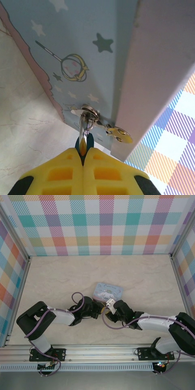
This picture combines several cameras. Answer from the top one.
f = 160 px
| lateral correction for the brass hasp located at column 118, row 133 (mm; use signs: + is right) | 22 |
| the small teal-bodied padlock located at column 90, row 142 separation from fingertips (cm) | 1 |
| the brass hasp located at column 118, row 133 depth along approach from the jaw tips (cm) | 1 |
